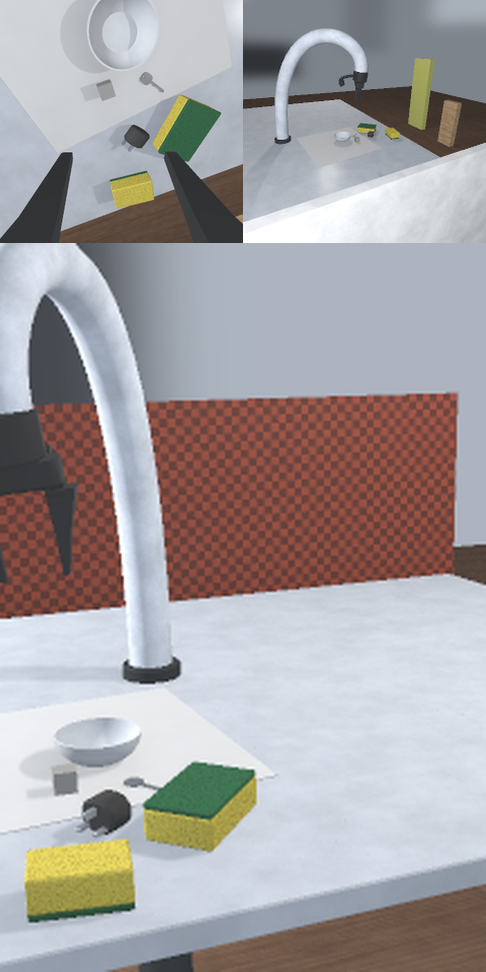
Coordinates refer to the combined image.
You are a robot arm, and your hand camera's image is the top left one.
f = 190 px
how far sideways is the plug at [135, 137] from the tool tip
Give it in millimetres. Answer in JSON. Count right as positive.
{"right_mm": 50}
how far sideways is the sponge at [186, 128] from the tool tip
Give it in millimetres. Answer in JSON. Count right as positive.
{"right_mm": 143}
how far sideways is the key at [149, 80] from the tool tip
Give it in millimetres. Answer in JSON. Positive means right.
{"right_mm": 73}
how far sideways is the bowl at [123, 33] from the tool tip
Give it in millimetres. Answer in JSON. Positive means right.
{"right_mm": 21}
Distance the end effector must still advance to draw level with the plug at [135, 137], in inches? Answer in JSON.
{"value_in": 7.6}
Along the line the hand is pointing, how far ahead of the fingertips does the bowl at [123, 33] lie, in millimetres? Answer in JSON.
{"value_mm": 244}
